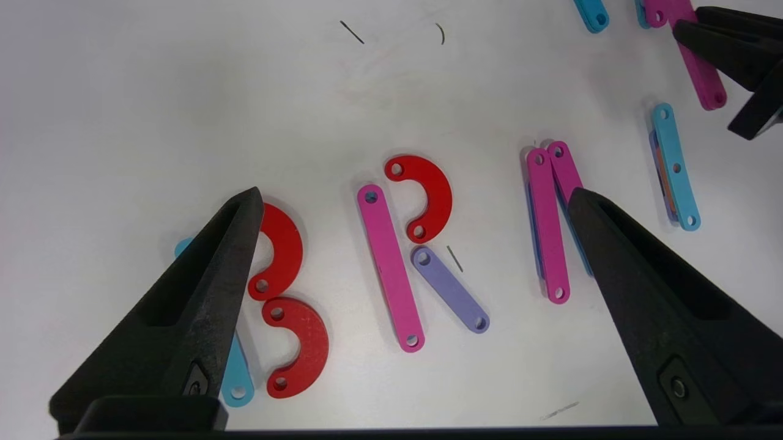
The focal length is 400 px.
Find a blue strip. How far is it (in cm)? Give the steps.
Position in the image: (664, 123)
Edges: (659, 104), (691, 230)
Size in the image = sqrt((691 - 659)**2 + (230 - 104)**2) = 130 px
Physical size ~ 11.9 cm
Depth = focal length * physical size / size in the image = 400 * 11.9 / 130 = 36.6 cm
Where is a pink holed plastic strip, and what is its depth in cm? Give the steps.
Position in the image: (374, 208)
Edges: (367, 185), (414, 351)
Size in the image = sqrt((414 - 367)**2 + (351 - 185)**2) = 173 px
Physical size ~ 13.1 cm
Depth = focal length * physical size / size in the image = 400 * 13.1 / 173 = 30.3 cm
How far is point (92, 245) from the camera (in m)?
0.26
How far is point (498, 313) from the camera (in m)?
0.33
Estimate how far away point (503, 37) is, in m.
0.33
